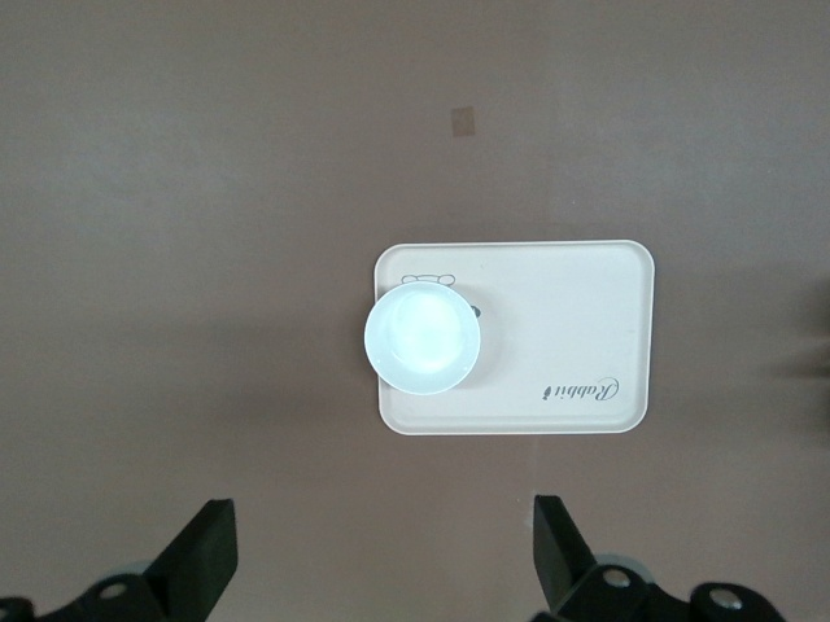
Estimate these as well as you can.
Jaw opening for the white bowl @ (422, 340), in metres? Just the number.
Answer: 0.12
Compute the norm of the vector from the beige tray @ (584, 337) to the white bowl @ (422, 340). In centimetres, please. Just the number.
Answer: 18
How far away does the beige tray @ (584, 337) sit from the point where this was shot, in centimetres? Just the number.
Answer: 56
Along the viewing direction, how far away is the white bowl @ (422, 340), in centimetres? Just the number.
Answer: 55
